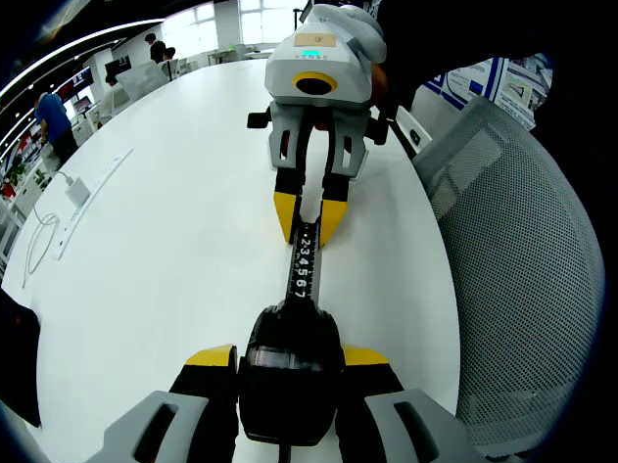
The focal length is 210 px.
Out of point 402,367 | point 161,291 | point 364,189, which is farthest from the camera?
point 364,189

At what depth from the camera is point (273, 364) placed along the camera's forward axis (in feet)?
0.237

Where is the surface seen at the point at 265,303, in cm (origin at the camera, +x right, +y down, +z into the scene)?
(-3.6, 6.1, 16.5)

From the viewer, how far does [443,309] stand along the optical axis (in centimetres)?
16.8

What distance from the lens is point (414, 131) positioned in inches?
19.65

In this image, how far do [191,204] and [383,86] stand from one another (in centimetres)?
24.8

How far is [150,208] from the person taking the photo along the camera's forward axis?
0.222 meters

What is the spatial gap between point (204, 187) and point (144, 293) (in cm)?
15.2

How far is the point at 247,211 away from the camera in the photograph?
22.3 centimetres

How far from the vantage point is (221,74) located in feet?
2.543

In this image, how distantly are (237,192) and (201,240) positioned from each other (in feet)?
0.249

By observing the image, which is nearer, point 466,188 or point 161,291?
point 161,291

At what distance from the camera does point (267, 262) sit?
0.188 metres

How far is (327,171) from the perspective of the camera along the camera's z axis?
6.76 inches

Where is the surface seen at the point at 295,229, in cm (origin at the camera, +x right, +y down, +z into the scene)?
(-1.3, -0.2, 19.8)

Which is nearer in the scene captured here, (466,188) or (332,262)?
(332,262)

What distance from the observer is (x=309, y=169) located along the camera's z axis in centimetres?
27.3

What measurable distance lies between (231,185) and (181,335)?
184 millimetres

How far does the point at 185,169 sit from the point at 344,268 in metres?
0.268

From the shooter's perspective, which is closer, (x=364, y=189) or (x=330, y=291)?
(x=330, y=291)

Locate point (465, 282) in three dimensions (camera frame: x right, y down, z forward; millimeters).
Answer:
(187, 56, 192)

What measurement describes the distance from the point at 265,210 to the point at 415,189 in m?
0.210

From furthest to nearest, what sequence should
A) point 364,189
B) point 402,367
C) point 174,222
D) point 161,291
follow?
point 364,189 → point 174,222 → point 161,291 → point 402,367
